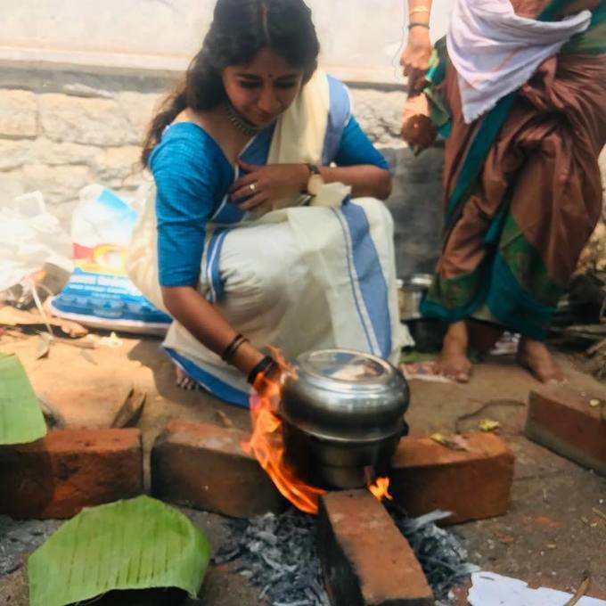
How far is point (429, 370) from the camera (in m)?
3.30
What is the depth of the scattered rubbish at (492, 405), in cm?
297.1
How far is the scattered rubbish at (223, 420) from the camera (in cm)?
261.9
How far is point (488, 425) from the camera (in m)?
2.78
